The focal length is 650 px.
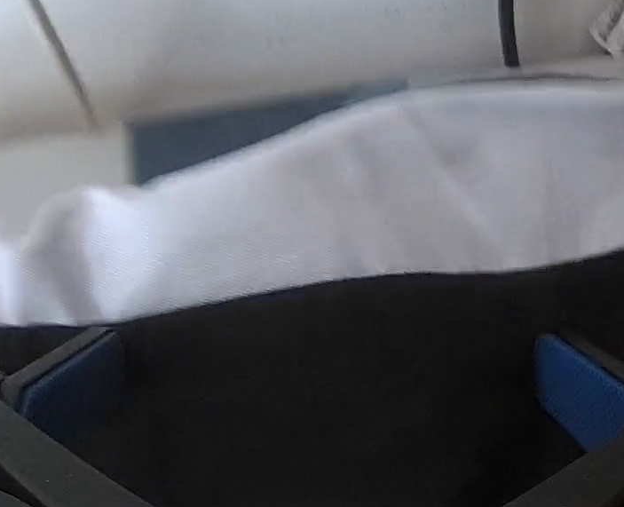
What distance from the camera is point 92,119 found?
0.255 meters

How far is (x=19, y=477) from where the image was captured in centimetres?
6.8

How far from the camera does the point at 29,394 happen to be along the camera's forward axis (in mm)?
92

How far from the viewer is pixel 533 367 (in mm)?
128

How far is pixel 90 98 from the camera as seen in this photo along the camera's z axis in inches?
9.81

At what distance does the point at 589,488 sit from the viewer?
6.5 cm

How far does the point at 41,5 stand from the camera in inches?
8.59
